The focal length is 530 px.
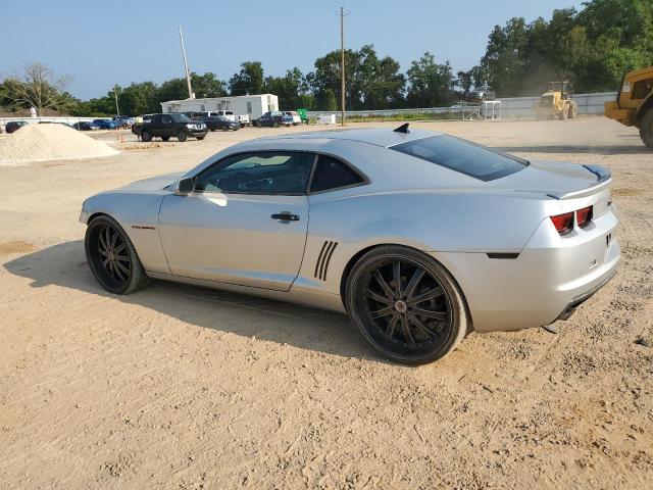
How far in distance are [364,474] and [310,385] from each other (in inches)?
32.5

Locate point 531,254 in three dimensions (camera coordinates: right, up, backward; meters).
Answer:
(1.08, -0.05, -2.79)

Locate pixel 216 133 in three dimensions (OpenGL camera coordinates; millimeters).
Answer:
(-8926, 9093, -43094)

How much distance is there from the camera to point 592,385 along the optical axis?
2939mm

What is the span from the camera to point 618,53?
58719 mm

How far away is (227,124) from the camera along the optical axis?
151 feet

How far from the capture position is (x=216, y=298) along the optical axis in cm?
456

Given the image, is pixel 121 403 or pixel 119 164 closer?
pixel 121 403

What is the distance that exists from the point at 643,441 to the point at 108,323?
3640mm

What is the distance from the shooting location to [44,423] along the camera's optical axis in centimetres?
290

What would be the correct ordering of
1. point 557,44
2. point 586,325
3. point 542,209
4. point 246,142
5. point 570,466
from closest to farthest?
point 570,466
point 542,209
point 586,325
point 246,142
point 557,44

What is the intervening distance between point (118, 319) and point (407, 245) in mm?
2507

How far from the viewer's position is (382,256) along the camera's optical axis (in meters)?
3.18

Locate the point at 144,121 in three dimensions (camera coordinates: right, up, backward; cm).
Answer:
(-1153, 779, -3353)

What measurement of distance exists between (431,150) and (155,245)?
236 cm

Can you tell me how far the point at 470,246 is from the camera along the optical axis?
114 inches

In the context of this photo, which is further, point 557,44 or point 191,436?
point 557,44

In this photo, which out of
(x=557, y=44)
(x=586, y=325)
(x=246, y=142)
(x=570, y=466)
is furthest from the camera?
(x=557, y=44)

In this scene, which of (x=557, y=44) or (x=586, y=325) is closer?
(x=586, y=325)

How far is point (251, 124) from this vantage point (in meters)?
55.7

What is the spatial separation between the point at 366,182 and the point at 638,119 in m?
13.3

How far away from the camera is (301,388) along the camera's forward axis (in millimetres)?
3098

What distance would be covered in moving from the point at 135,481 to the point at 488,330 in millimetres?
2012
